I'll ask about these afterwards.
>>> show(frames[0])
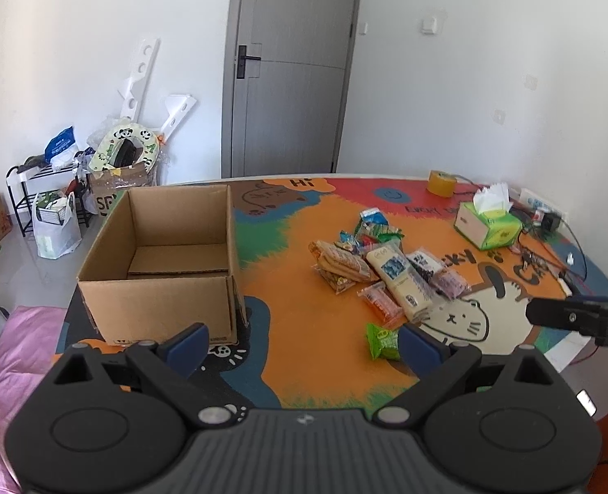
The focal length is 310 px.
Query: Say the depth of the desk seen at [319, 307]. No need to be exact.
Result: 374mm
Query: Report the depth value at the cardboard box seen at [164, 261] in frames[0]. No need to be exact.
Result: 400mm
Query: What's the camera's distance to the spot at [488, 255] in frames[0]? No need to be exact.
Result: 525mm
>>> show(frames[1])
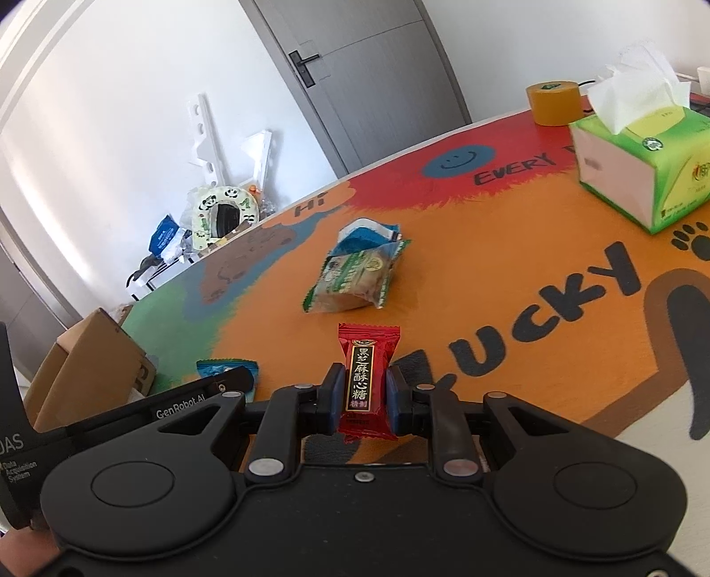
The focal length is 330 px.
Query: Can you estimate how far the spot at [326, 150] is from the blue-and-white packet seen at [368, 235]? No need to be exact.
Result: 1659mm
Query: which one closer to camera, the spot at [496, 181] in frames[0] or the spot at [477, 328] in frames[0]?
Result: the spot at [477, 328] in frames[0]
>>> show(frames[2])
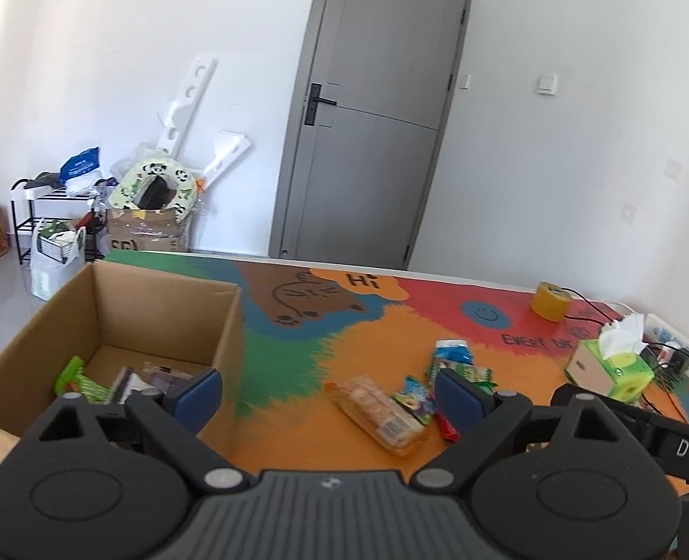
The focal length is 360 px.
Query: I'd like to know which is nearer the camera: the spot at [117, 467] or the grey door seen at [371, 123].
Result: the spot at [117, 467]
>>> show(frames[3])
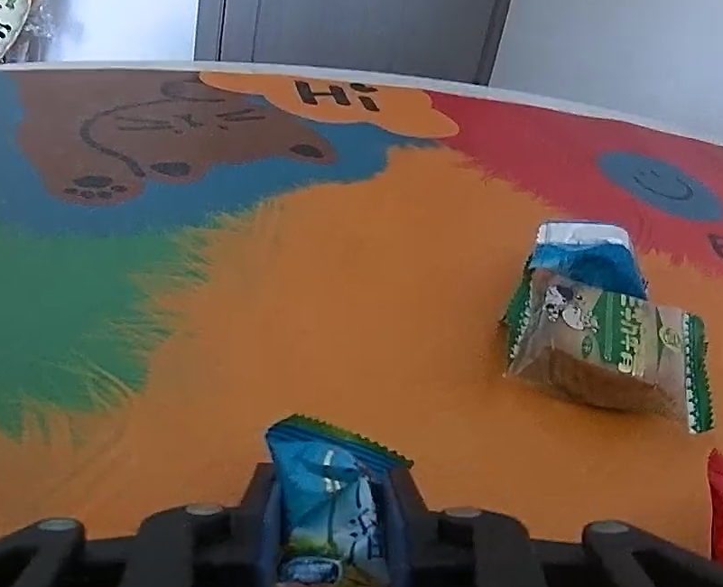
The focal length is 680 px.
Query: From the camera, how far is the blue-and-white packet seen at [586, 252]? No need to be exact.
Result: 250mm
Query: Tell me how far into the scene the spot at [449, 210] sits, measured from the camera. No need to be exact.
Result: 317mm
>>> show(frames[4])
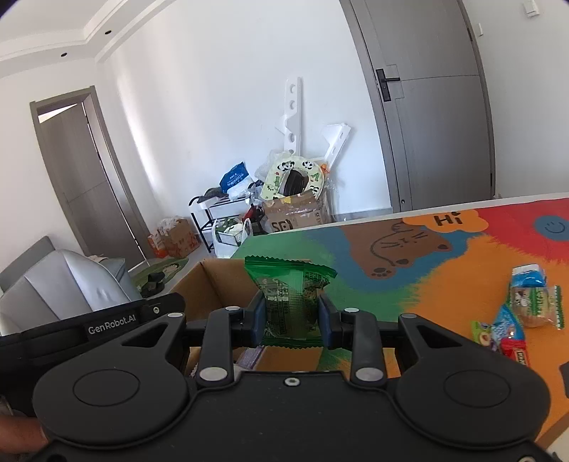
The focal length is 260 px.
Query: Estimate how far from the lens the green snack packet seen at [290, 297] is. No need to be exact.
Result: 125mm
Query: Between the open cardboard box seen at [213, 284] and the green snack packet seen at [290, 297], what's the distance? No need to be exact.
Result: 233mm
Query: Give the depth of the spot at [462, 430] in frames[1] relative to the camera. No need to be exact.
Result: 71mm
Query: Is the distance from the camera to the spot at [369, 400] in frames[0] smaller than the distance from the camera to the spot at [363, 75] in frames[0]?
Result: yes
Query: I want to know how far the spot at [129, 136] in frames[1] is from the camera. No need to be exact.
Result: 1470mm
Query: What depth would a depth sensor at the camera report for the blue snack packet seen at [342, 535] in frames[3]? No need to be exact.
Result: 128mm
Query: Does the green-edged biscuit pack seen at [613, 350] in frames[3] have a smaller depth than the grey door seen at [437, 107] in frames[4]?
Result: yes
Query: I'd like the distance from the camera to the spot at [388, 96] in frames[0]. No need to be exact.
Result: 1537mm
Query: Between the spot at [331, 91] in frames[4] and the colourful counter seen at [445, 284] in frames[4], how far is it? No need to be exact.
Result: 1655mm
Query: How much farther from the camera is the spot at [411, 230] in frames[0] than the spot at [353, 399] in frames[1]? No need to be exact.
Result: 448mm
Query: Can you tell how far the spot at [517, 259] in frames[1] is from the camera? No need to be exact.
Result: 209mm
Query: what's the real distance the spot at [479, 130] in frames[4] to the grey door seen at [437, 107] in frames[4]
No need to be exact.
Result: 357mm
